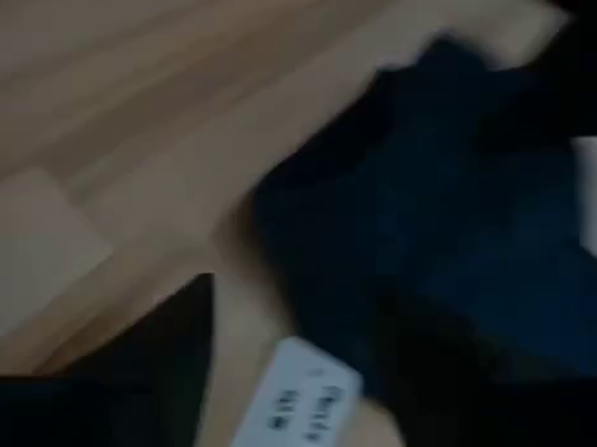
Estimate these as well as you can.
Along the approach direction, how far must the gripper still advance to reach the small white tag at (308, 399), in cm?
=> about 3.0 centimetres
Before grasping, in my camera's picture, do I need to go up or down to point straight at the small white tag at (308, 399)?
=> down
